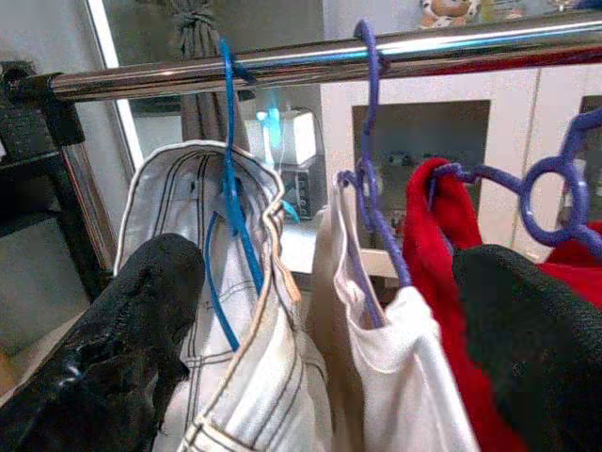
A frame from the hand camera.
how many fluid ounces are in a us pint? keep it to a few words 16 fluid ounces
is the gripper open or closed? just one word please open
Which would the camera see as farther away: the surface at (364,347) or the surface at (184,43)? Tell me briefly. It's the surface at (184,43).
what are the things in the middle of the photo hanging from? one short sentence they're hanging from a shiny metal rail.
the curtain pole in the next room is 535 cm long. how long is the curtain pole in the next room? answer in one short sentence the curtain pole is 535 cm long.
What's the depth of the white garment at (400,376) in this frame? Answer in metres. Tell me briefly. The depth is 0.153 meters.
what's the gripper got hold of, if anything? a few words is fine nothing gripped that i can see
Who's farther from the camera here, the surface at (546,404) or the surface at (225,384)? Tell me briefly. The surface at (225,384) is further.
